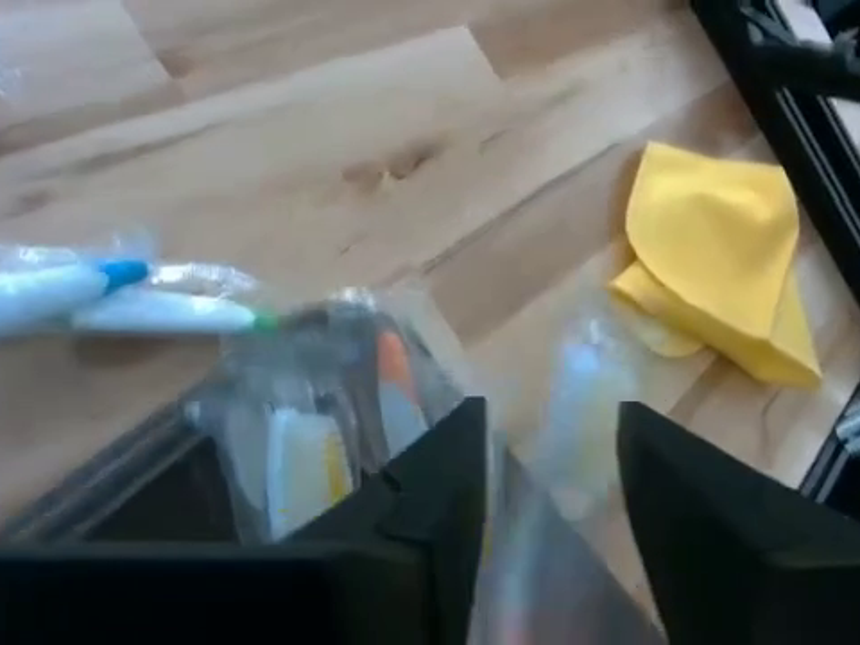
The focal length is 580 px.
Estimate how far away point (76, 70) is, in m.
0.191
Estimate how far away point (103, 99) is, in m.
0.194
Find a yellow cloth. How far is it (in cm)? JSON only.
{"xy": [713, 215], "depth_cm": 31.3}
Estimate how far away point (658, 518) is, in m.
0.080
